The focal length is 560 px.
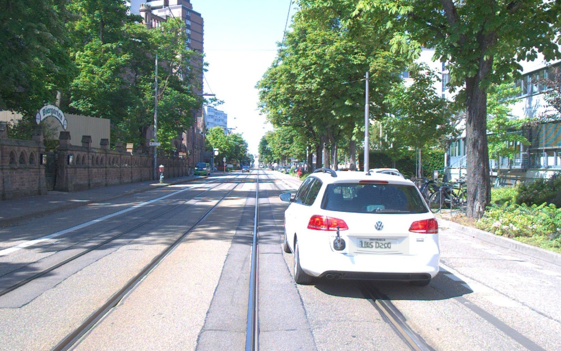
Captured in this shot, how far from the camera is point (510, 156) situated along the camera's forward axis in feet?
122

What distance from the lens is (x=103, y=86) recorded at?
42347mm

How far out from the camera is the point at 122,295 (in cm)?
674

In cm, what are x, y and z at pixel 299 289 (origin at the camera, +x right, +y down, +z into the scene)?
(24, 134, 694)

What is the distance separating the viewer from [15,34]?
955 inches

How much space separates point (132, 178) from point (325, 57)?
17549mm

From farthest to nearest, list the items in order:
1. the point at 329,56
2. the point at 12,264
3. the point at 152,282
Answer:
1. the point at 329,56
2. the point at 12,264
3. the point at 152,282

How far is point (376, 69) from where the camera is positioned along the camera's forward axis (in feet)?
107

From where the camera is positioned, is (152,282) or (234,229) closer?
(152,282)

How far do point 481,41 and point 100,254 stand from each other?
11511mm

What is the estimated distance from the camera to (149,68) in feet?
194

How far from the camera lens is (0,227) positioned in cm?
1469

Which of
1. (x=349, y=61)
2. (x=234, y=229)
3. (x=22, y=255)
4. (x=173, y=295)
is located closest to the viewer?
(x=173, y=295)

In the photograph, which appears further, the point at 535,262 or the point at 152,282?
the point at 535,262

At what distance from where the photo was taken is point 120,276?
7.67 meters

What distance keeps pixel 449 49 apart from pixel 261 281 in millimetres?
11580

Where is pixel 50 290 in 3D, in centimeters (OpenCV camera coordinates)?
(-284, 135, 682)

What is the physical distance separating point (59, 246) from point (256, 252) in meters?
3.80

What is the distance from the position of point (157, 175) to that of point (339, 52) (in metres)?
24.7

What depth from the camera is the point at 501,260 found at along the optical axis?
972cm

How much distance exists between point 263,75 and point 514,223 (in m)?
42.3

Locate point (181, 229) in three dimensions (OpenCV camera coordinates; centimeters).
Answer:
(-243, 126, 1359)

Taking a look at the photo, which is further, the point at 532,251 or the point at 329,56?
the point at 329,56
